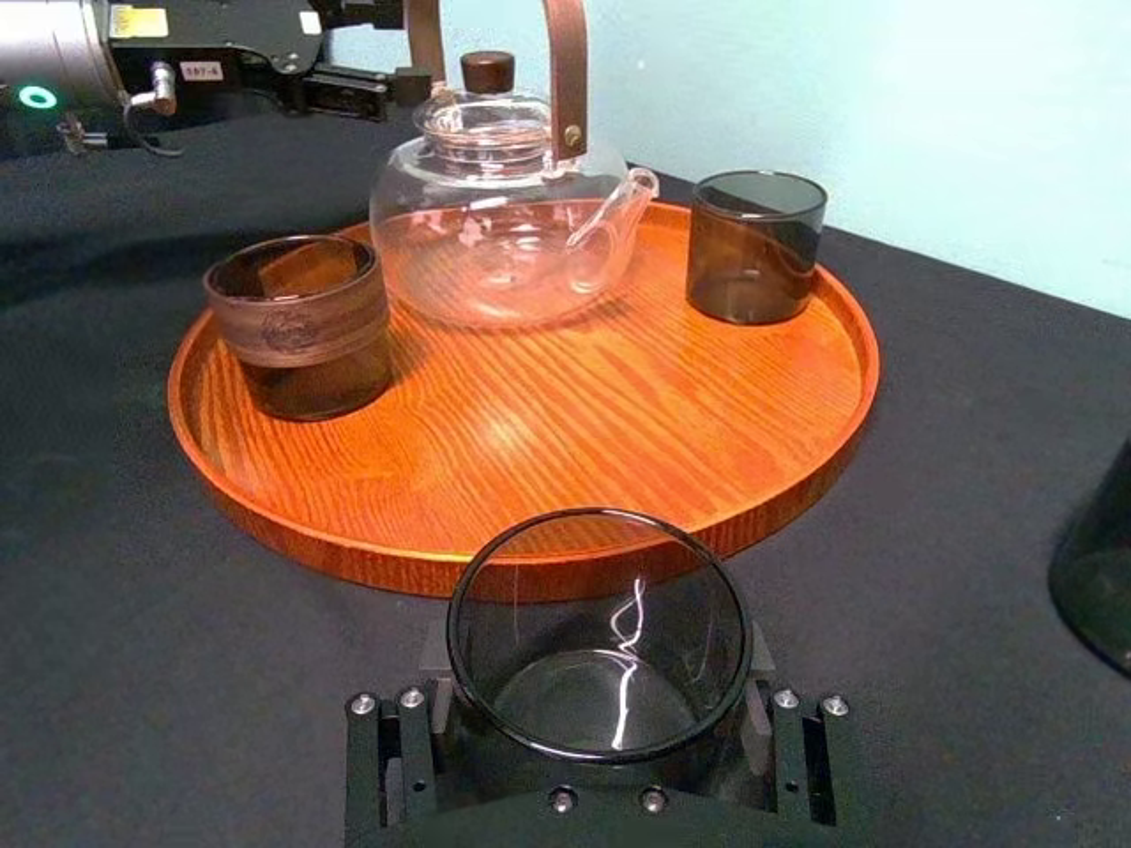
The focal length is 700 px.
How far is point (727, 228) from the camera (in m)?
0.340
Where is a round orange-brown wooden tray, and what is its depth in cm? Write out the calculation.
Position in the image: (661, 410)
Edge pixels: (214, 495), (873, 334)
Size in pixels = √((873 - 214)² + (495 - 334)²) = 678 px
True size ≈ 28.9 cm
Depth = focal length × true size / size in pixels = 700 × 28.9 / 678 = 29.8 cm
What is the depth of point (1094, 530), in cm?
20.4
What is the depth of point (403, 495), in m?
0.265
